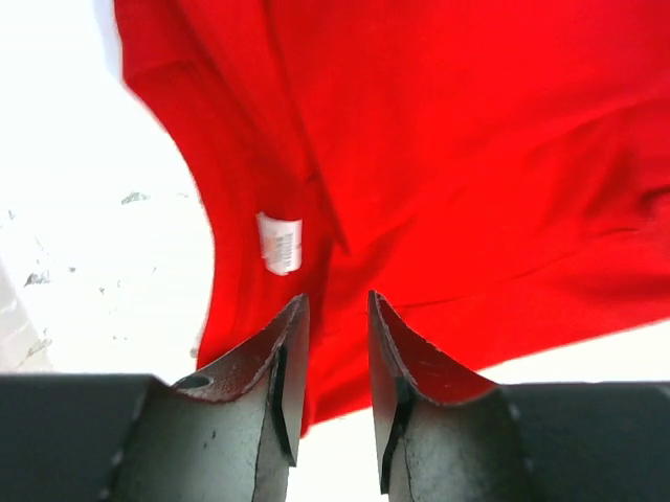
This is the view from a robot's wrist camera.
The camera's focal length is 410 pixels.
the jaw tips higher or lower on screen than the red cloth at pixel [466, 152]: Lower
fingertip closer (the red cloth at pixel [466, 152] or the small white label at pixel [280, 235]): The small white label
